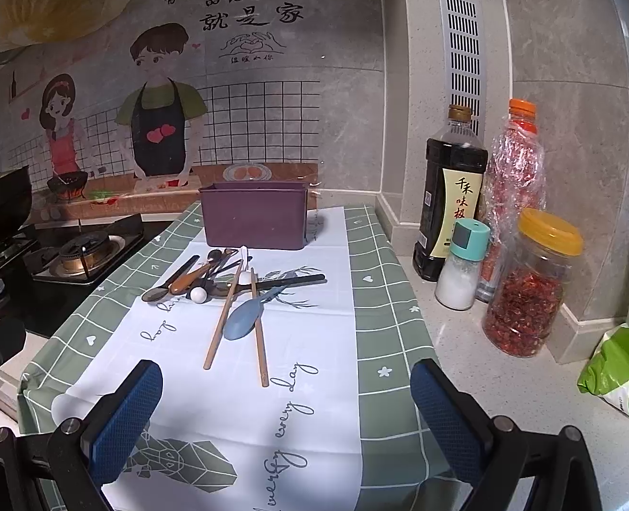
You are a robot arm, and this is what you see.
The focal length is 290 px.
The red-filled bottle near <519, 175> sits 299mm from the camera.
The surface at <276, 155> sits 651mm from the camera.
The salt shaker near <462, 265> sits 352mm from the camera.
